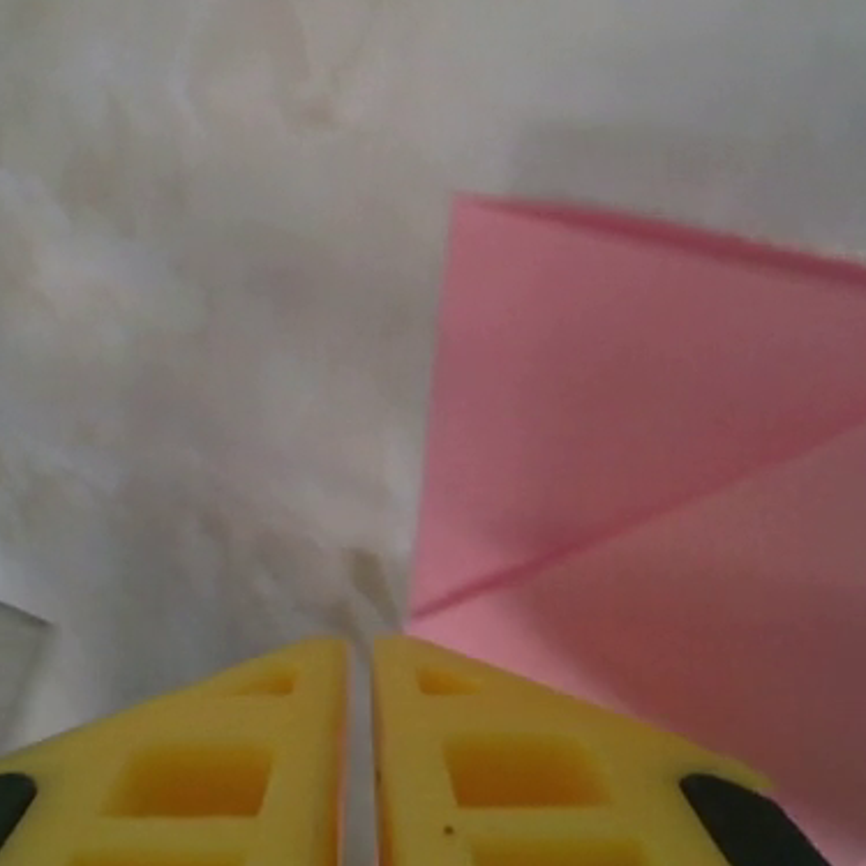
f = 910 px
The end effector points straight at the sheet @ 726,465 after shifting 3.8 cm to the right and 1.9 cm up.
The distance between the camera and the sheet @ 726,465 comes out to 9.5 cm.
